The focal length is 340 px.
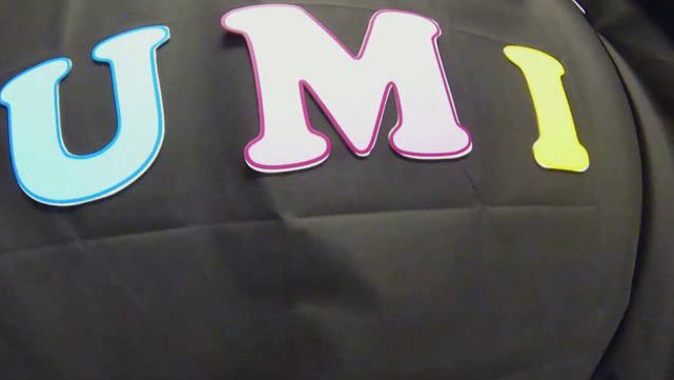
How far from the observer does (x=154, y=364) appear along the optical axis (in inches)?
16.46

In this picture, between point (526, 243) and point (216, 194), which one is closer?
point (216, 194)

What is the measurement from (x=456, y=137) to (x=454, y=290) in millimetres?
272

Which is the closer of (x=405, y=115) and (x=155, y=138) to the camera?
(x=155, y=138)

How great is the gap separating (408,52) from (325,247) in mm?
380

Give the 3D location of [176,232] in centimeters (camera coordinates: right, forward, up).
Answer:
(-22.2, 43.8, -6.0)

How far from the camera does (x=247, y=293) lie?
45.4cm

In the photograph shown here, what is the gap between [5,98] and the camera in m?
0.382

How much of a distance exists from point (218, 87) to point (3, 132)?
1.288 feet

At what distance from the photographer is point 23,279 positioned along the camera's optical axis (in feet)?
1.242

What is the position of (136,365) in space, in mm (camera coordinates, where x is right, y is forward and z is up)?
(-318, 412, -311)

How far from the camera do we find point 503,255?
0.528 metres

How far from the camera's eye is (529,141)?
0.544 meters

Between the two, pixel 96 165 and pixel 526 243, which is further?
pixel 526 243

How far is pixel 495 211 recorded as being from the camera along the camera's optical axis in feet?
1.730

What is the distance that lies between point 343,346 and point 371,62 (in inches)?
19.61

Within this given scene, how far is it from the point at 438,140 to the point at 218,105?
0.322 m

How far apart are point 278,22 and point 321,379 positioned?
2.117ft

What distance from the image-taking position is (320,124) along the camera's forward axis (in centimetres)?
48.0

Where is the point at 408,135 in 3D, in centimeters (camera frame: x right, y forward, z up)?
(10.7, 50.3, 9.6)

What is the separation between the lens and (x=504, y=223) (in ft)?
1.738
